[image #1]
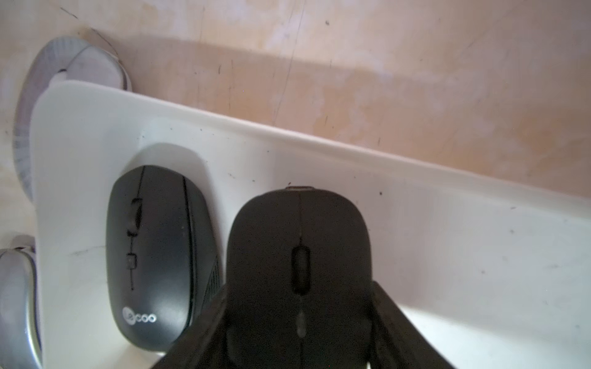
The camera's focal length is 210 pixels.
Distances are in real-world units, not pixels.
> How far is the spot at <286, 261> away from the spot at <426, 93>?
90 mm
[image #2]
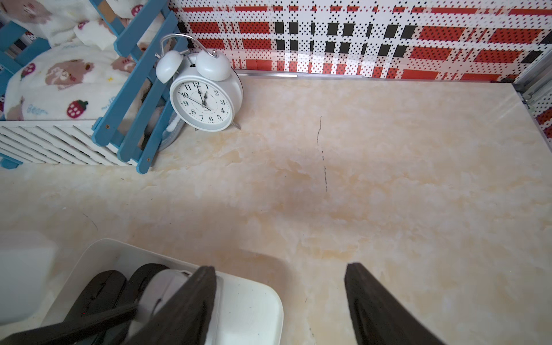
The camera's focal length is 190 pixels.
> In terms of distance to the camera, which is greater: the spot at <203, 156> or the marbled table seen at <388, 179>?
the spot at <203, 156>
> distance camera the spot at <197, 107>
335 mm
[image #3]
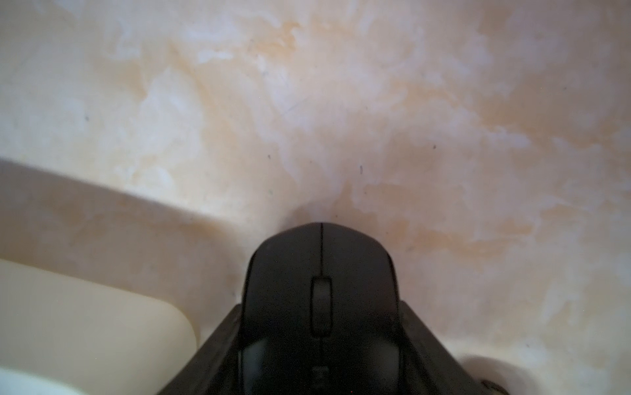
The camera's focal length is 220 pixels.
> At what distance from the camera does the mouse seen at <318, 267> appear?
74 mm
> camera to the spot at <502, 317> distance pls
103 mm
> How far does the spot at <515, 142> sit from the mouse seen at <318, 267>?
91 mm
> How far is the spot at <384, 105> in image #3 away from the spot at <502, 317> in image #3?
106 mm
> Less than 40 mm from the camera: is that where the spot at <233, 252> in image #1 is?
no
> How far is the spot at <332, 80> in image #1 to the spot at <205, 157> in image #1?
77 mm
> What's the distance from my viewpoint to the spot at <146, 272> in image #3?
96 mm
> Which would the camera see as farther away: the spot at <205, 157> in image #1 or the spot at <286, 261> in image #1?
the spot at <205, 157> in image #1
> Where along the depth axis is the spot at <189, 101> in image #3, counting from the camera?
85 mm
